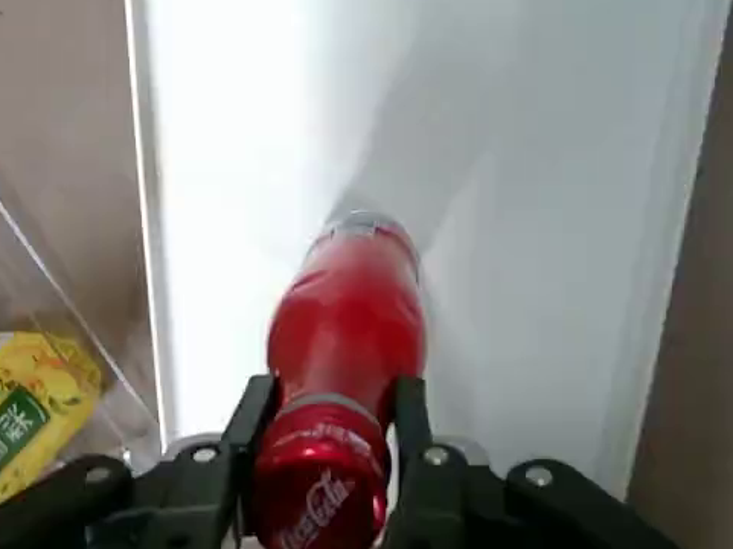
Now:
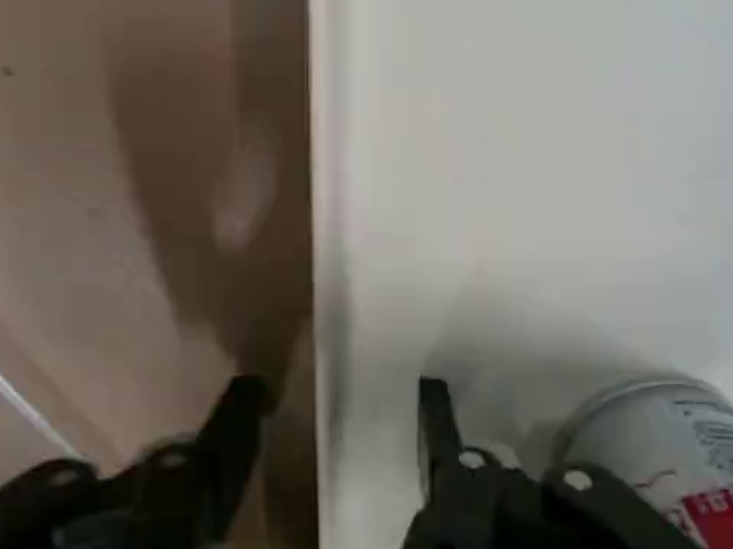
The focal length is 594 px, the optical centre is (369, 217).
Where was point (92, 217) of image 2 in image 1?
[29, 88]
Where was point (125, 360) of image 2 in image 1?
[44, 175]
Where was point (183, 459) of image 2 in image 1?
on the gripper
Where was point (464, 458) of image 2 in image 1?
on the gripper
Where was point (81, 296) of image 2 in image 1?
[22, 134]
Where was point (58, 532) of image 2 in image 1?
on the gripper
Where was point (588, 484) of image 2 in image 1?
on the gripper
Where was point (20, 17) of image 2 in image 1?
out of view
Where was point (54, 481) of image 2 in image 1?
on the gripper
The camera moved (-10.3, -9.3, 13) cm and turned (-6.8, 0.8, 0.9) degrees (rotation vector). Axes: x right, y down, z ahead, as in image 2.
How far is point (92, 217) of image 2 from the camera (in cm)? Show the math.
Match in image 1: (29, 88)
Lens distortion: small
Without the rotation = (29, 88) rotated by (6.8, -0.8, -0.9) degrees = (4, 16)
Shift in y = 16 − 217 = -201 px
Pixels from centre = 16 − 217 = -201 px
Depth = (focal length × move down − pixels from centre × move ahead) / shift = (594 × (-9.3) − (-201) × 13) / (-201) = (-5524.2 − (-2613)) / (-201) = -2911.2 / (-201) = 14.5 cm
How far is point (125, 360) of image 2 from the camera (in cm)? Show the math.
Match in image 1: (44, 175)
Lens distortion: small
Without the rotation = (44, 175) rotated by (6.8, -0.8, -0.9) degrees = (27, 108)
Shift in y = 108 − 360 = -252 px
Pixels from centre = 108 − 217 = -109 px
Depth = (focal length × move down − pixels from centre × move ahead) / shift = (594 × (-9.3) − (-109) × 13) / (-252) = (-5524.2 − (-1417)) / (-252) = -4107.2 / (-252) = 16.3 cm
